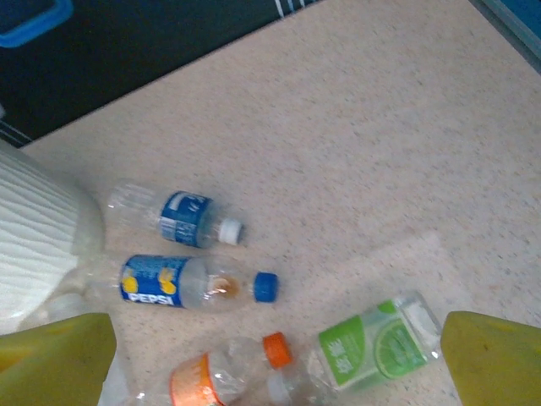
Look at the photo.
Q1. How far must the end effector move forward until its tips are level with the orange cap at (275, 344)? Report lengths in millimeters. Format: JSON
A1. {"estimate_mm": 151}

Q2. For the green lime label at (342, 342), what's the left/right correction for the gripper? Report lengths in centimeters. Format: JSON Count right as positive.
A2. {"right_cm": 5.8}

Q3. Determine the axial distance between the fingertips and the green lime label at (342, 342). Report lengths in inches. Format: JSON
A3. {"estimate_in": 5.2}

